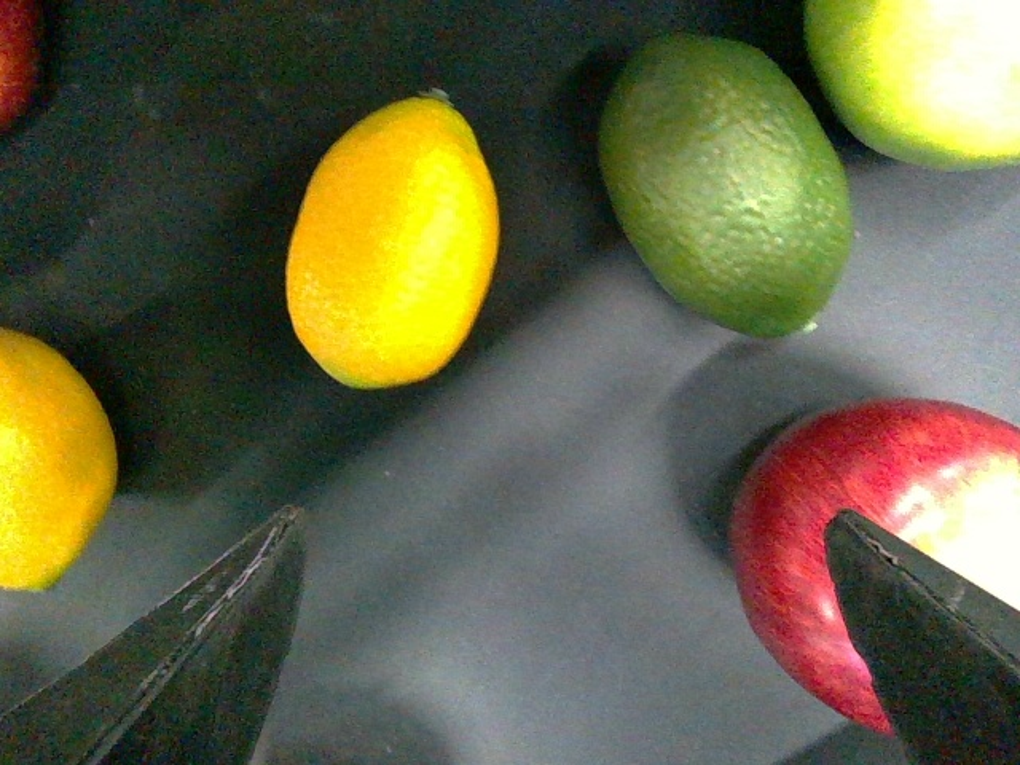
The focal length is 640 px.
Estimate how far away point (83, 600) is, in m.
0.249
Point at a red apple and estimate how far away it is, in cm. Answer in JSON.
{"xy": [800, 550], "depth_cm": 15.7}
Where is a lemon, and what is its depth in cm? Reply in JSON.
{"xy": [394, 239], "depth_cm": 16.3}
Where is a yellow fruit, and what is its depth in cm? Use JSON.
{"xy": [48, 462], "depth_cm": 19.6}
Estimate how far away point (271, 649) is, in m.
0.087
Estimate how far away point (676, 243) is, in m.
0.160
